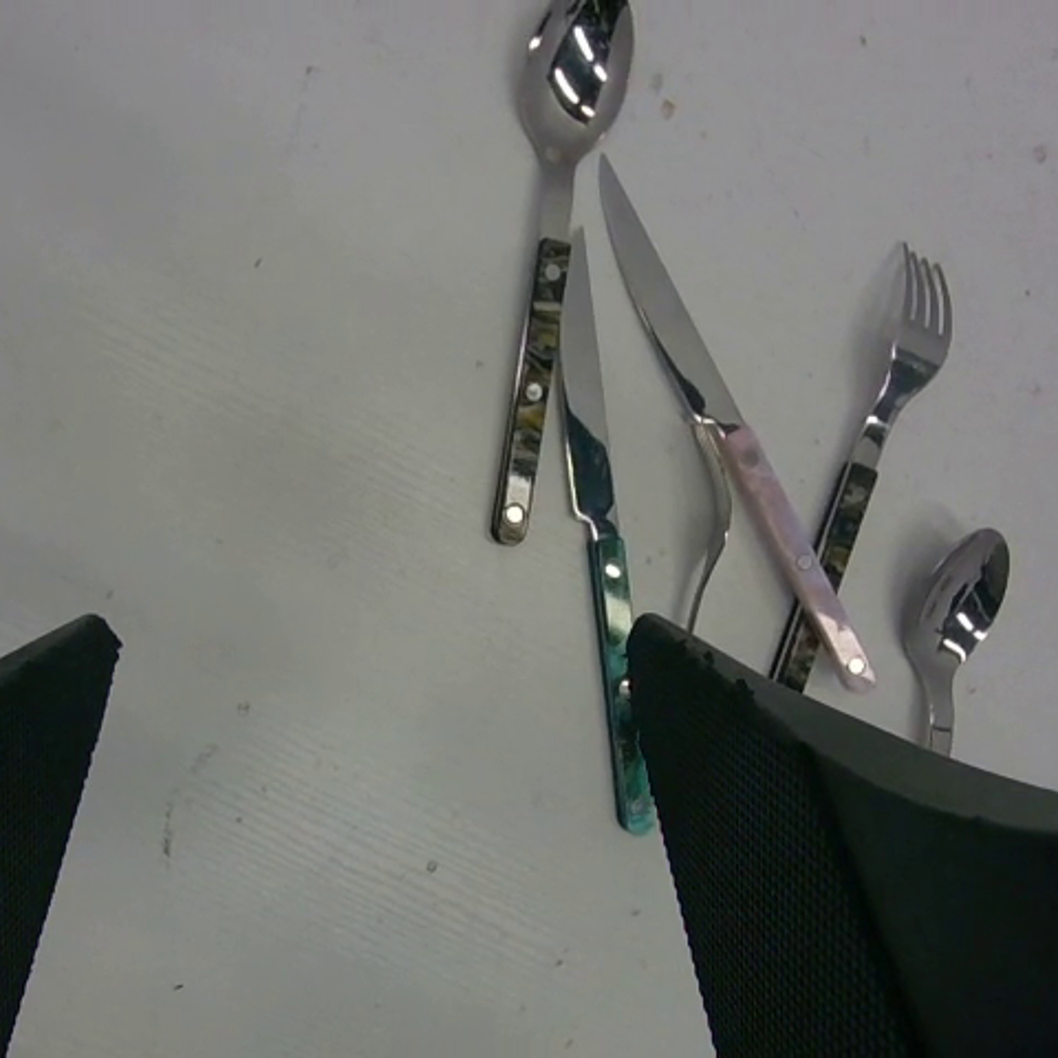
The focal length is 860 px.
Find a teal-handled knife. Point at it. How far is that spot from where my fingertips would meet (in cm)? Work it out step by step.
Where the fingertips would meet: pixel (358, 677), depth: about 14.8 cm
Teal-handled knife: pixel (585, 417), depth: about 33.2 cm
Ahead = object depth - fingertip depth = 33.2 - 14.8 = 18.4 cm
Right of the fingertips: about 7.7 cm
Down from the fingertips: about -7.0 cm
Total distance = sqrt(ahead^2 + right^2 + down^2) = sqrt(18.4^2 + 7.7^2 + (-7.0)^2) = 21.1 cm
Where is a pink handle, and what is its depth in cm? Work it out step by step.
Position in the image: (741, 450)
Opposite edges: (733, 429), (865, 688)
Size in the image = sqrt((865 - 733)^2 + (688 - 429)^2) = 291 px
Physical size: about 11.5 cm
Depth = focal length * physical size / size in the image = 860 * 11.5 / 291 = 34.0 cm
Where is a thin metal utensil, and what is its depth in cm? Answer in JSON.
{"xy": [918, 351], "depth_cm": 34.3}
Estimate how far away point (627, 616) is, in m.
0.33
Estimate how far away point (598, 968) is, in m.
0.33
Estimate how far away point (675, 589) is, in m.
0.34
